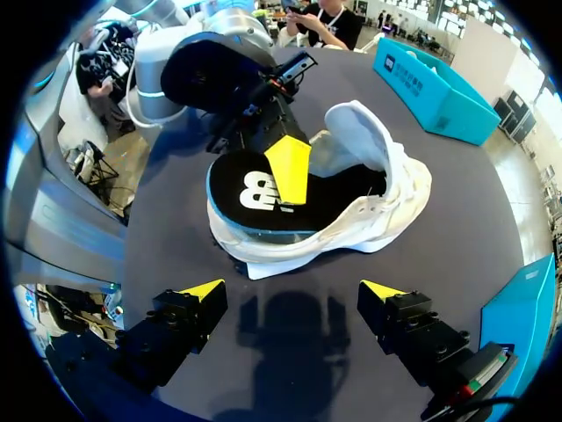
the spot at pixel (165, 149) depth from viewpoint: 0.310 meters
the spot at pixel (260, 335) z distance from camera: 0.187 meters
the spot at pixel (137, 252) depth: 0.225 meters
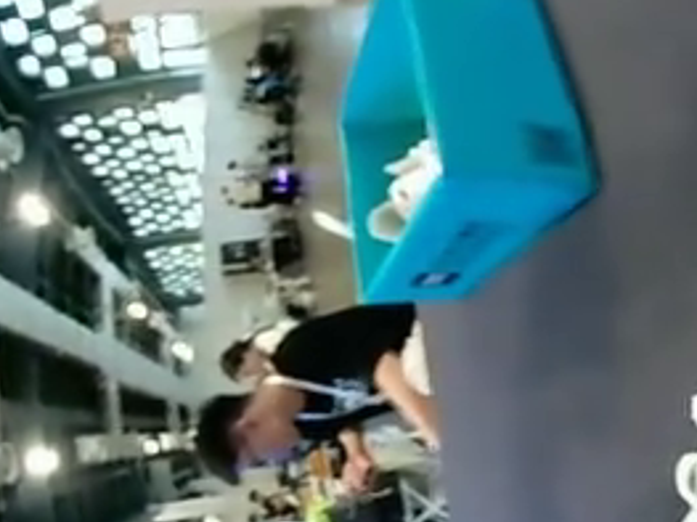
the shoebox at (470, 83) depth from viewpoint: 0.452 meters
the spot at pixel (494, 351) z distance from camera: 0.673 meters
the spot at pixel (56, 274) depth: 7.863 meters
